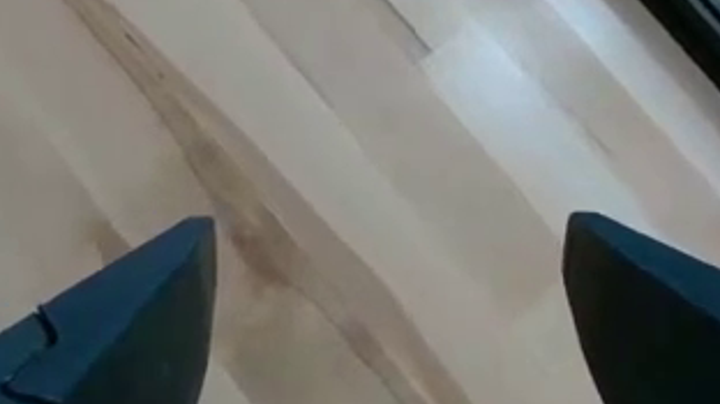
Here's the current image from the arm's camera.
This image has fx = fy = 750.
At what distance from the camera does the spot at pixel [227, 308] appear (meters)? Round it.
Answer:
0.23 m
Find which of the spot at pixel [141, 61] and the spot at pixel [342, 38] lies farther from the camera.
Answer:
the spot at pixel [342, 38]
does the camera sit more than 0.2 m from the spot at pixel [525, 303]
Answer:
yes
